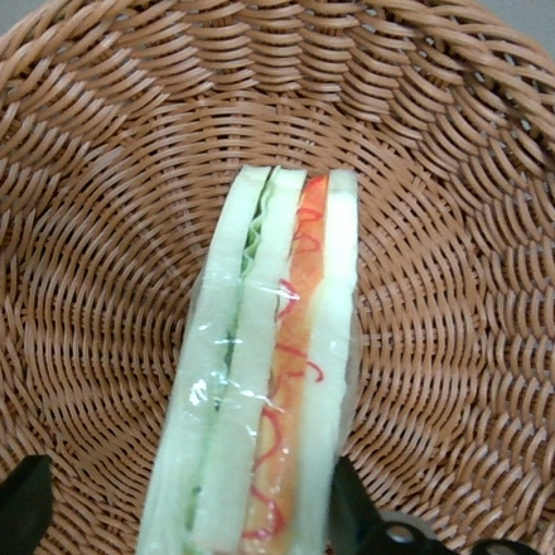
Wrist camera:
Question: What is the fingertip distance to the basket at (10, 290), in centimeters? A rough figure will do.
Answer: 13

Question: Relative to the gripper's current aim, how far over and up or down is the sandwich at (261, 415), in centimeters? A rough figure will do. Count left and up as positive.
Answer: [-2, 3]

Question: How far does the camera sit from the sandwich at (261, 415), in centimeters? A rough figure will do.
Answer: 14

